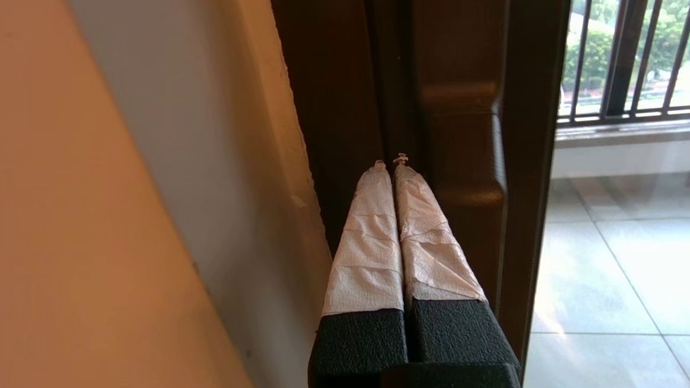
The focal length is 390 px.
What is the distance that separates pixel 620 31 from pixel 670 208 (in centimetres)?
77.6

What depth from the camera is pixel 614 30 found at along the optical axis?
61.23 inches

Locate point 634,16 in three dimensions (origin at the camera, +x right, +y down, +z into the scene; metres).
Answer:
(1.174, -0.721, 1.512)

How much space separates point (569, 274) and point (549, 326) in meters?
0.26

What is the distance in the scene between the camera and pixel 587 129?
1753 mm

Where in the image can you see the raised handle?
(463,146)

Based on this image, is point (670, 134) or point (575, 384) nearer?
point (575, 384)

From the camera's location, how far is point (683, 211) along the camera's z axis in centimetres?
154.2

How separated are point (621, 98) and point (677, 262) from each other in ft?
2.51

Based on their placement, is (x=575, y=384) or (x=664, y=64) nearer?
(x=575, y=384)

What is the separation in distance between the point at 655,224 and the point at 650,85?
2.059 feet

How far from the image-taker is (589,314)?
49.49 inches

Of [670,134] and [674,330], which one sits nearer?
[674,330]

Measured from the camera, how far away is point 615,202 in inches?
65.28

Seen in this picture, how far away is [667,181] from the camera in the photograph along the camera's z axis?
1.71 metres

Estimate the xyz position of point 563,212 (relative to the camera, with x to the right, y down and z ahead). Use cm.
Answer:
(98.1, 8.2, 167.9)

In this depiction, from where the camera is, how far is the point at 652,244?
56.91 inches

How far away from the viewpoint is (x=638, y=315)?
4.011ft
